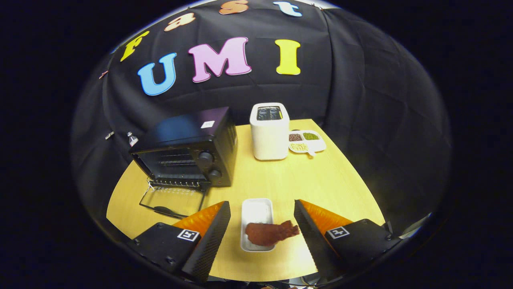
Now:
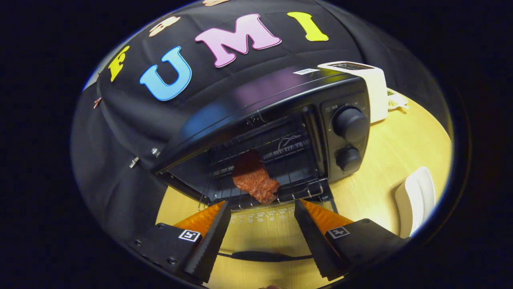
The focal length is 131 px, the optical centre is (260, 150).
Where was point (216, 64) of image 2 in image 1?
[194, 79]
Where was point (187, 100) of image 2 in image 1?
[164, 101]
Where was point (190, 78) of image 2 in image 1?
[172, 84]
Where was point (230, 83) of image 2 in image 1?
[198, 97]
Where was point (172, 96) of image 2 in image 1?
[155, 94]
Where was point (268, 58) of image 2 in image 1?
[234, 83]
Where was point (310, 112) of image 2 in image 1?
[186, 149]
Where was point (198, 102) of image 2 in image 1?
[171, 105]
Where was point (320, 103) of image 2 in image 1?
[189, 147]
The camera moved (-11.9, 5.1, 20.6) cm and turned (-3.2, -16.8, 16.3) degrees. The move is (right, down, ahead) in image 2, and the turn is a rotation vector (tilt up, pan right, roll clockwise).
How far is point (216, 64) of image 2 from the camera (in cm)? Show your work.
Same point in image 1: (194, 79)
Lens distortion: too large to triangulate
Depth ≈ 46.0 cm
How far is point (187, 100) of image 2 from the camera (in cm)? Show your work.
Same point in image 1: (164, 101)
Lens distortion: too large to triangulate
Depth ≈ 55.6 cm
